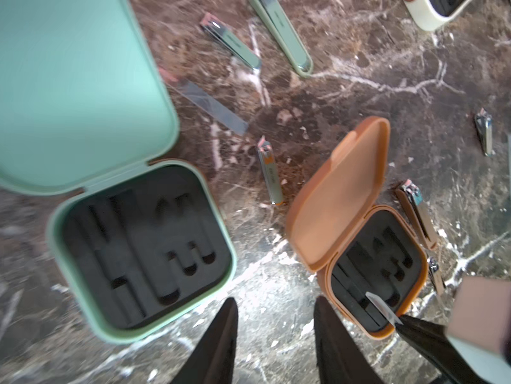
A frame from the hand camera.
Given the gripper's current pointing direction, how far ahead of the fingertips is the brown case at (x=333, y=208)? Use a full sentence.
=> Depth-wise, along the approach, the brown case at (x=333, y=208) lies in front of the fingers by 95 millimeters.
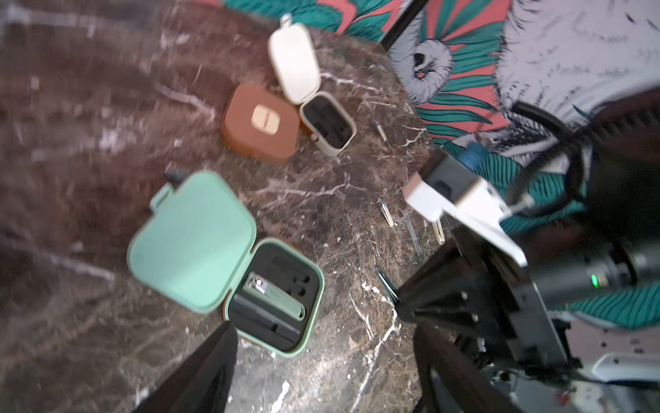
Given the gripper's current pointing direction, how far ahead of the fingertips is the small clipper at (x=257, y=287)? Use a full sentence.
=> Depth-wise, along the approach, the small clipper at (x=257, y=287) lies in front of the fingers by 135 millimeters.
